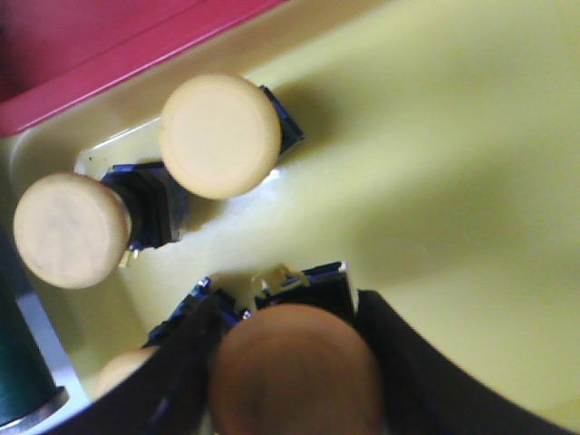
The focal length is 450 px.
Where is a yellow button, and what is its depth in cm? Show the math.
Pixel: (220, 138)
Edge pixels: (221, 74), (221, 198)
Size in the image = 198 - 74 = 124 px
True size ≈ 3.8 cm
Depth = focal length · true size / size in the image = 450 · 3.8 / 124 = 13.8 cm
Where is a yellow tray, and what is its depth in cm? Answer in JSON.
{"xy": [431, 177], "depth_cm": 20.9}
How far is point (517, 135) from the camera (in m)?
0.202
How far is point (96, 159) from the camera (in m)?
0.223
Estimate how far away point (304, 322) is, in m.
0.090
